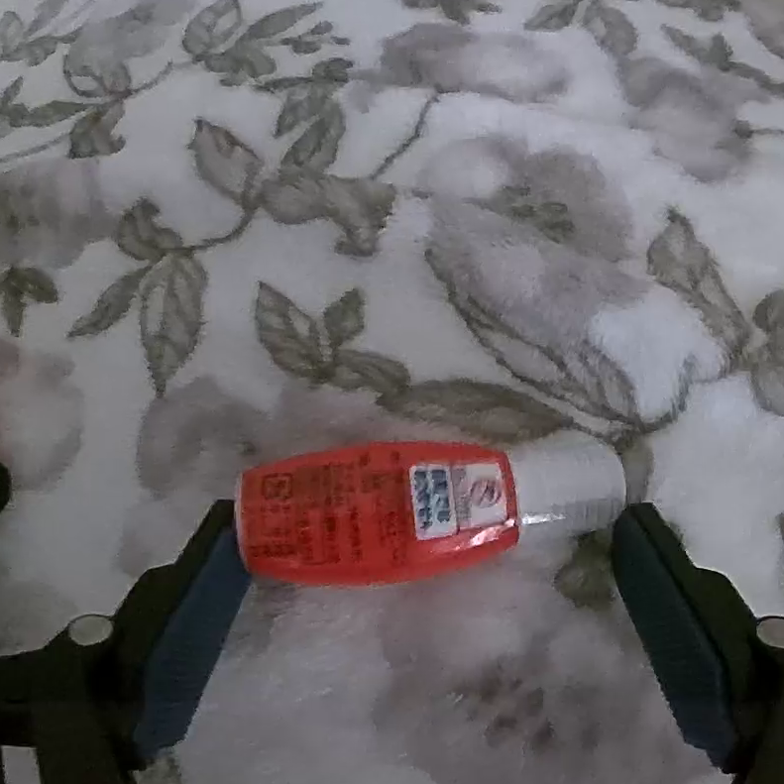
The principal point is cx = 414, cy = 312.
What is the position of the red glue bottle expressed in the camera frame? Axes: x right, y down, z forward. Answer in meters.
[-0.010, 0.029, 0.102]

